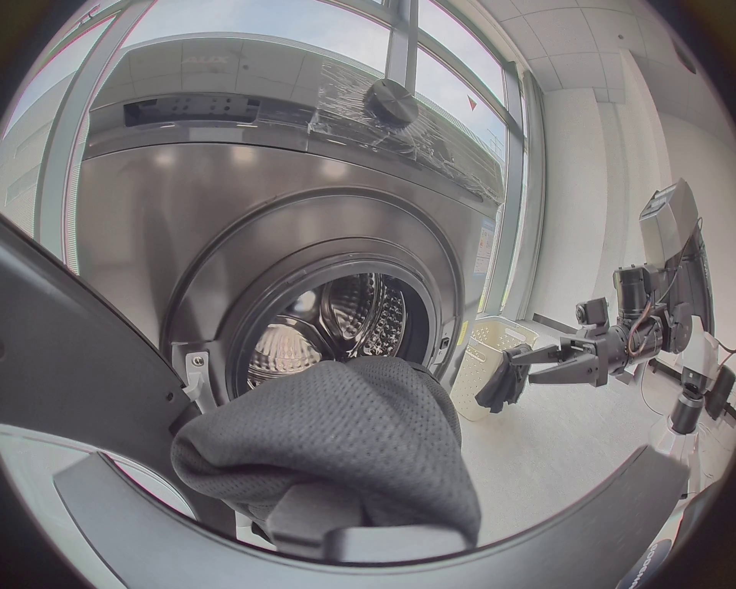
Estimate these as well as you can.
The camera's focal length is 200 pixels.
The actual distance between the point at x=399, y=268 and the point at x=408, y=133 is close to 15.8 cm.
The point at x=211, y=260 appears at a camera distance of 13.9 cm.
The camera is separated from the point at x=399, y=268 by 24.5 cm.
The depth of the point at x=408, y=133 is 17.9 cm.
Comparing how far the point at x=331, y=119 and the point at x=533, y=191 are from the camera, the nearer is the point at x=331, y=119.
